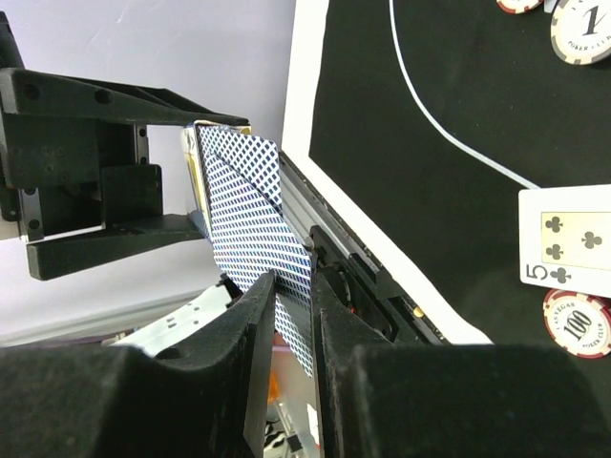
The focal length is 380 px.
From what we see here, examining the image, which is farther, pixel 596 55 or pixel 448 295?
pixel 448 295

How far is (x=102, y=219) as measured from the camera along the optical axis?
0.796ft

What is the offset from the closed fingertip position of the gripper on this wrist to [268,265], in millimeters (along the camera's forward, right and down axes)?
(13, -11, -5)

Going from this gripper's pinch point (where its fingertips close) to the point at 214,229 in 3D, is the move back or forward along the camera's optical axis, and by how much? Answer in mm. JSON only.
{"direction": "forward", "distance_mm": 53}

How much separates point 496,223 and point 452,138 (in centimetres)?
7.4

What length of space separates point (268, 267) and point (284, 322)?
2.5 cm

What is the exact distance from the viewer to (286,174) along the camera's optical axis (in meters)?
0.610

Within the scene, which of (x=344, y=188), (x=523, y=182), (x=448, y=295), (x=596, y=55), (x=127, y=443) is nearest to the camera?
(x=127, y=443)

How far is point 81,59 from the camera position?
460 mm

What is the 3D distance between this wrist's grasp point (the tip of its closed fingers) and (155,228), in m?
0.132

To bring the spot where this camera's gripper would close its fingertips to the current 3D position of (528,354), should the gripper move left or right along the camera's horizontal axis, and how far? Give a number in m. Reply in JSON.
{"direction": "right", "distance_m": 0.026}

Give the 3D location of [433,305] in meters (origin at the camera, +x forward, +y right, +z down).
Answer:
(0.343, 0.115, 0.069)

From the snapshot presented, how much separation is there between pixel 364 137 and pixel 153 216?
23.2 centimetres

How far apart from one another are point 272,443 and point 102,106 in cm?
199.7

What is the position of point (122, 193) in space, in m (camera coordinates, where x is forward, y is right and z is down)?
(0.249, -0.124, -0.025)

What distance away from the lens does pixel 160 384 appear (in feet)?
0.144

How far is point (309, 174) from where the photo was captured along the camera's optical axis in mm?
531

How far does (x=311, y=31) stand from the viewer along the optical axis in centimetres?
46.0

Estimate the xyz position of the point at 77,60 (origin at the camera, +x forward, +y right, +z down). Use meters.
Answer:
(0.459, -0.286, -0.211)

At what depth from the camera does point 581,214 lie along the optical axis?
21.5cm

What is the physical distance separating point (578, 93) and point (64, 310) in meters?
0.772

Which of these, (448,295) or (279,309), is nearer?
(279,309)

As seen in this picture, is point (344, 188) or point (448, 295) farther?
point (344, 188)

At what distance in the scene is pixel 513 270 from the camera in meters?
0.263

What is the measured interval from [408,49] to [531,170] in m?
0.154

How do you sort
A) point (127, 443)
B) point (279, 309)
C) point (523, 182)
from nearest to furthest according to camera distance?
point (127, 443) → point (279, 309) → point (523, 182)

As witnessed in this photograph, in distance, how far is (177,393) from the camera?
0.154ft
